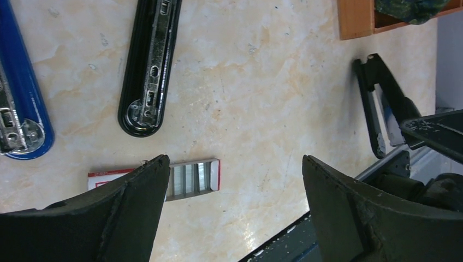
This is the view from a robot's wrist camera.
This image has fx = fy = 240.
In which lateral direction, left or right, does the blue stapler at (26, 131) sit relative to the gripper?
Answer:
Left.
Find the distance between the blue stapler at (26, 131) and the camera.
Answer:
0.179 m.
